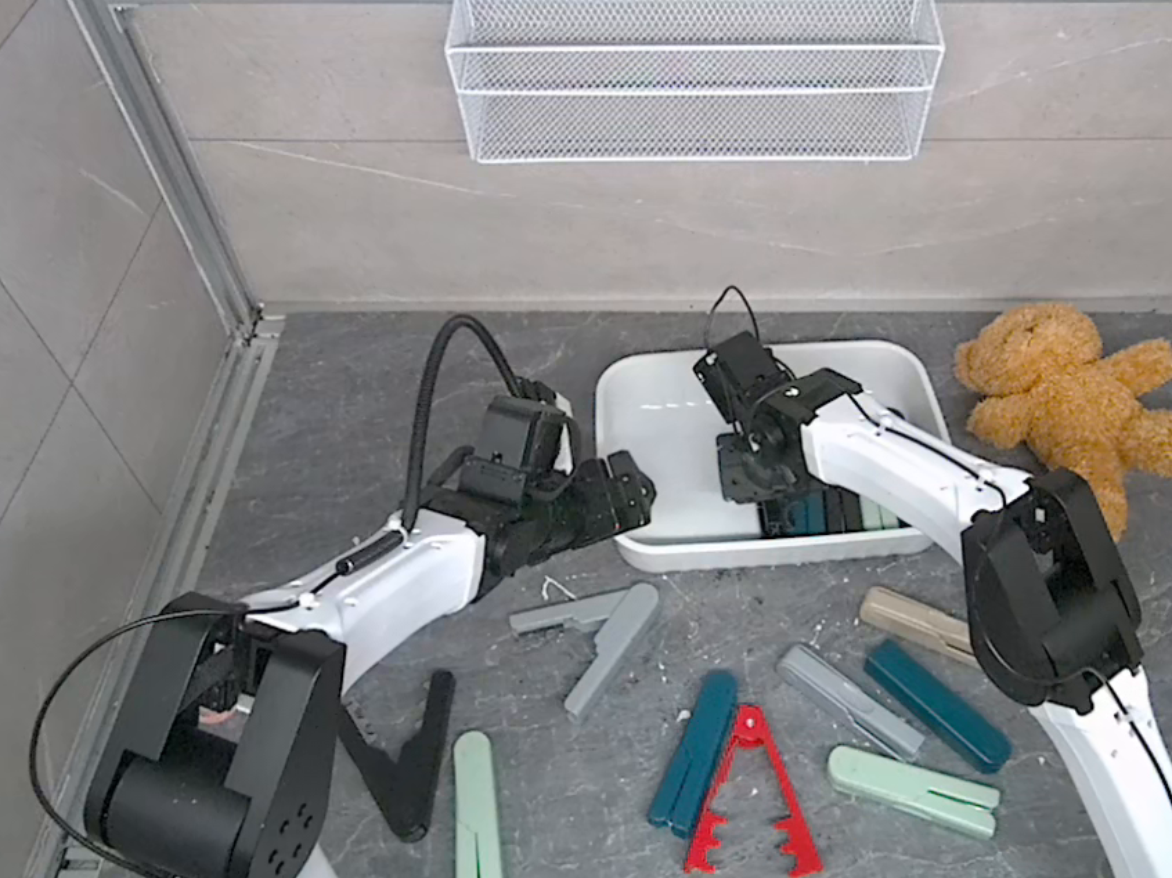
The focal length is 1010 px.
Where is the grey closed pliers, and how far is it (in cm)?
(872, 714), 87.4 cm
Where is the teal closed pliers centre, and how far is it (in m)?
(684, 797), 0.842 m
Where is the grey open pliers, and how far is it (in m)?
(617, 618), 0.948 m
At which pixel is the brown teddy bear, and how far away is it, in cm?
(1042, 372), 107.7 cm
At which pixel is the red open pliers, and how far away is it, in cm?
(750, 729), 87.5 cm
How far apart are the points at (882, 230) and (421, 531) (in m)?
0.73
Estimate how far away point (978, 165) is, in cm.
111.1
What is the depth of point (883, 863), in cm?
83.2
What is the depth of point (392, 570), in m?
0.59
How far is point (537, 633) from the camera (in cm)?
95.6
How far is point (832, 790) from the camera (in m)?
0.86
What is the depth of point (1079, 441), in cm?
101.7
